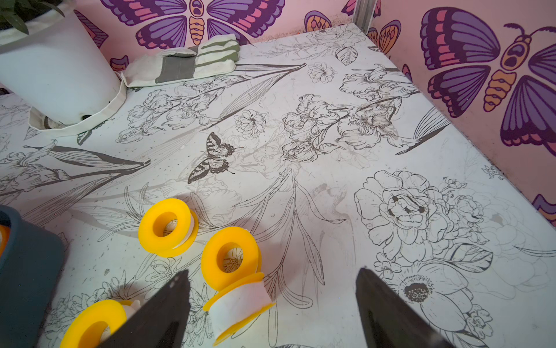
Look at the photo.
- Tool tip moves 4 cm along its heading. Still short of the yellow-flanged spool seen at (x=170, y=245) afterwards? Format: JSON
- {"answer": true}
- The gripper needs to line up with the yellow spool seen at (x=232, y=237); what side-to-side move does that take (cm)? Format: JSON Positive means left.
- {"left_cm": 4.5}
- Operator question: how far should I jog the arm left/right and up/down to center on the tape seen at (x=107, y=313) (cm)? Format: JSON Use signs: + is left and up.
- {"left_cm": 15.4, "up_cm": -10.3}
